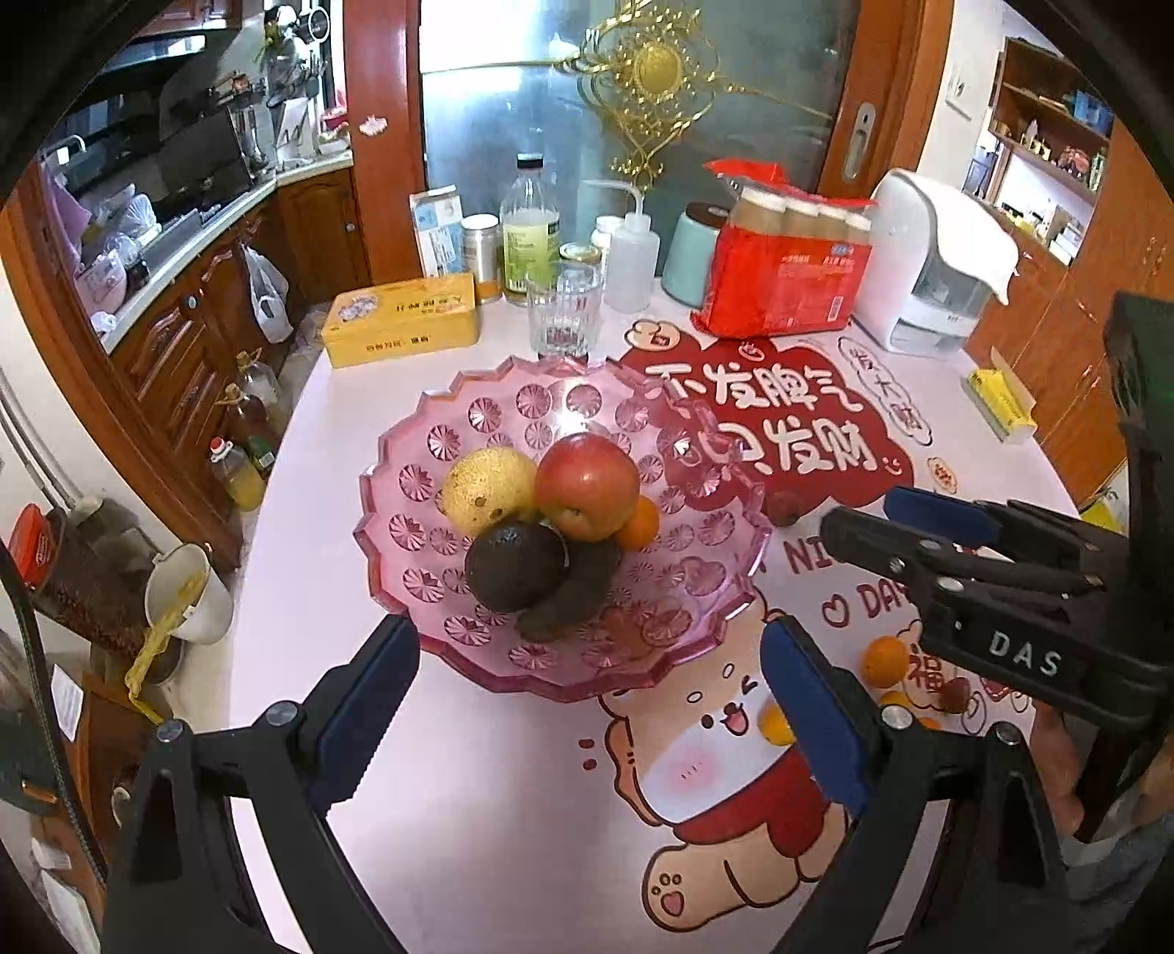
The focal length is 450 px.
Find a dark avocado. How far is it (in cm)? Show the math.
Location: (515, 561)
Edge pixels: (470, 589), (560, 537)
Apparent size = √((560 - 470)² + (589 - 537)²) = 104 px
True size ≈ 6.7 cm
Depth = focal length × true size / apparent size = 450 × 6.7 / 104 = 29.0 cm
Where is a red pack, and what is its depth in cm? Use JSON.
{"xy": [792, 253], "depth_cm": 44.4}
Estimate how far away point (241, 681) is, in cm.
25.1
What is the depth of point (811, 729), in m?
0.078
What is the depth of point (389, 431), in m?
0.310
